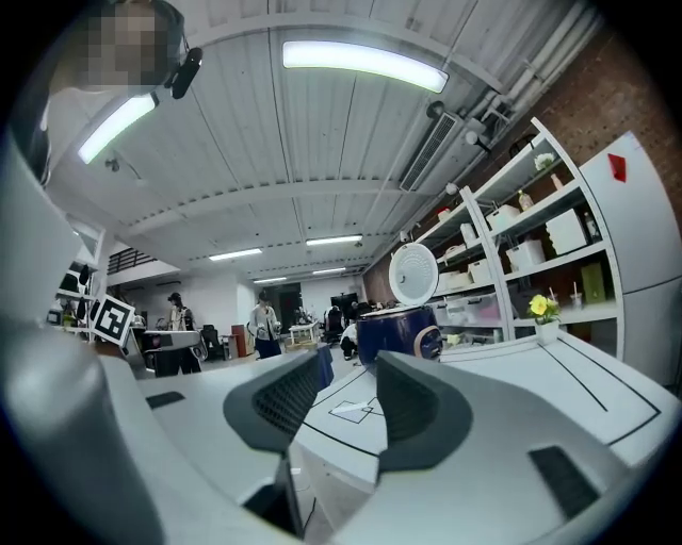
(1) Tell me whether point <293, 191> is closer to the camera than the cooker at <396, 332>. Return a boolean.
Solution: False
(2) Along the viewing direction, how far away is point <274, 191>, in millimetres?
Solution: 2023 millimetres.
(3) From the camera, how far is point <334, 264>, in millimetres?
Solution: 5461 millimetres.
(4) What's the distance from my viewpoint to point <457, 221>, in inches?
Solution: 68.8 inches.
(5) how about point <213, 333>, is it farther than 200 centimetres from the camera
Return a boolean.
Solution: True
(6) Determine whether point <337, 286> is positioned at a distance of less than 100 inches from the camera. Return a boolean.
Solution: False
